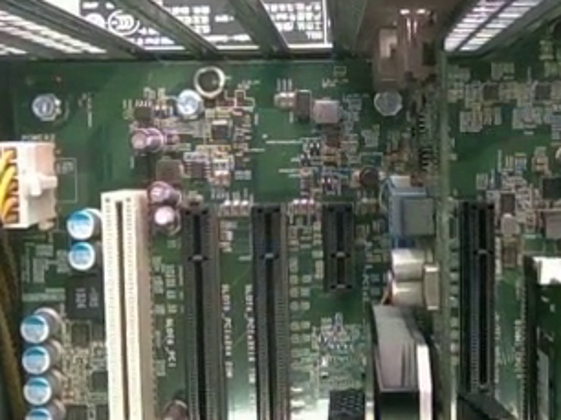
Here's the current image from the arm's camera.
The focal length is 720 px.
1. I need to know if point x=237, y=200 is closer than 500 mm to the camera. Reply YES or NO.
YES
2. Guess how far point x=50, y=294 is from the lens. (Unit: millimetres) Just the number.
225
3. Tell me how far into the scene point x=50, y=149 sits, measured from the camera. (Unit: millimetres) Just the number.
219
